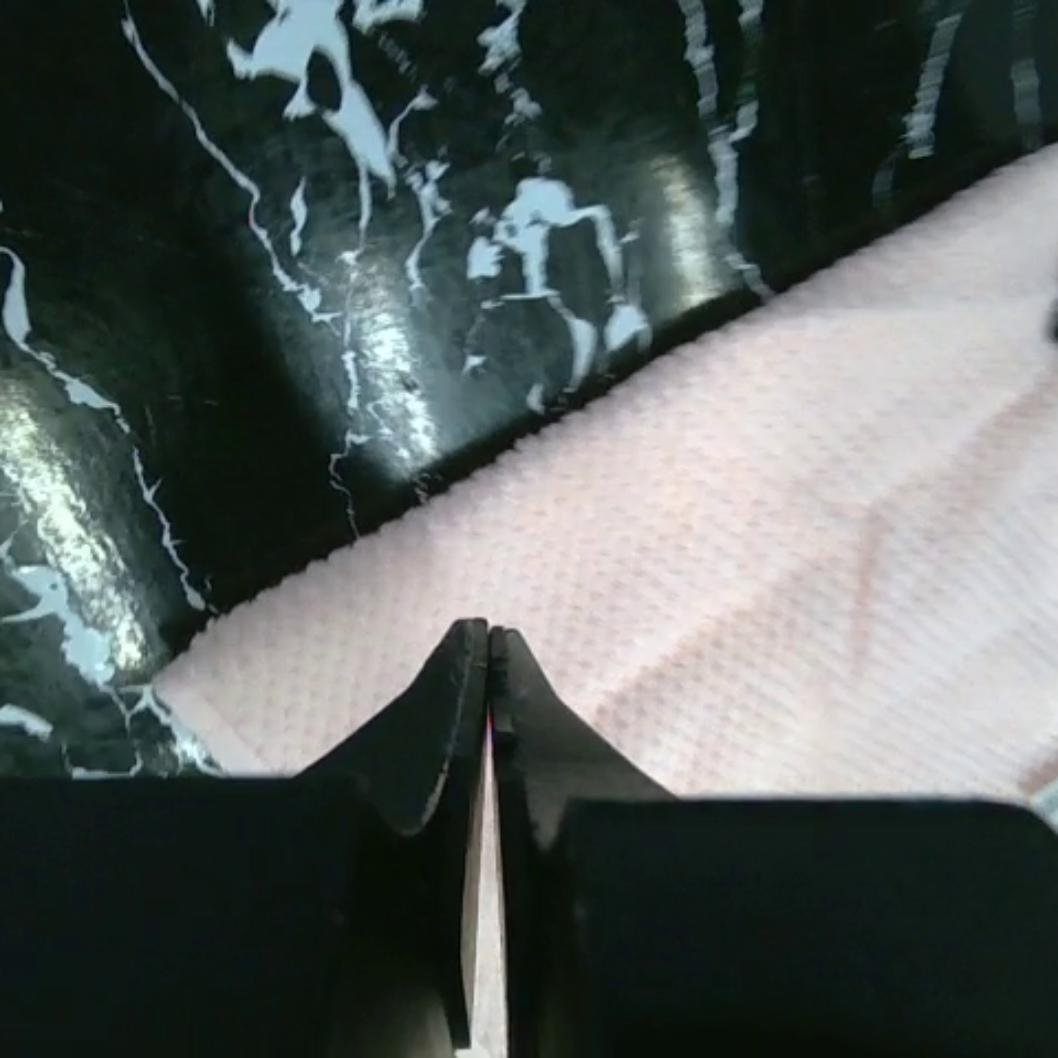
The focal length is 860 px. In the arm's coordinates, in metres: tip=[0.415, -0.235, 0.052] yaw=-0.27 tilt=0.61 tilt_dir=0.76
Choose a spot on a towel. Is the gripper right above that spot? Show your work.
Towel: pixel (832, 556)
Where the gripper would land: (430, 569)
Gap right in the picture: about 0.102 m
Gap up in the picture: about -0.008 m
Picture right, in the arm's axes = (cos(yaw), sin(yaw)) = (cos(-0.27), sin(-0.27)) = (0.964, -0.267)
Picture up, in the arm's axes = (-sin(yaw), cos(yaw)) = (0.267, 0.964)
Move = gap right * picture right + gap up * picture up = 0.102 * (0.964, -0.267) + (-0.008) * (0.267, 0.964) = (0.096, -0.035) m
Target = tip + move = (0.415, -0.235) + (0.096, -0.035) = (0.511, -0.270) m
Distance to move = sqrt(0.096^2 + (-0.035)^2) = 0.102 m
Lined up (within 0.02 m)? 0.102 >= 0.02, so no
